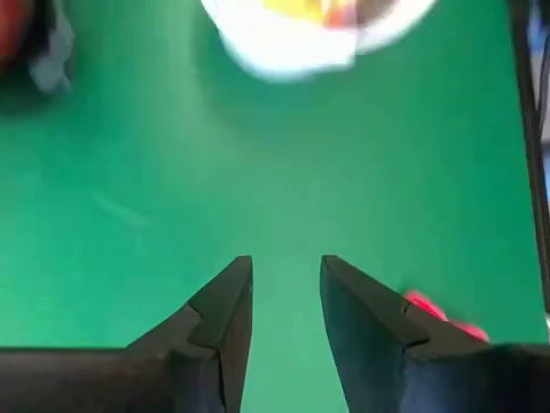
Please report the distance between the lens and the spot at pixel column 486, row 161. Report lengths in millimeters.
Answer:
roughly 336 millimeters
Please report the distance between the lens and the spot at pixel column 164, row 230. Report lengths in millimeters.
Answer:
roughly 286 millimeters
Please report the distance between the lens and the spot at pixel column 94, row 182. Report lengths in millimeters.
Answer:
roughly 275 millimeters
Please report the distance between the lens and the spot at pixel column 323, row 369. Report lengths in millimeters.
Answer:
roughly 313 millimeters
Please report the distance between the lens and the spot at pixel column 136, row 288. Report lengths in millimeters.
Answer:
roughly 283 millimeters
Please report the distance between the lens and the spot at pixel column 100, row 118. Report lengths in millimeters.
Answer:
roughly 275 millimeters
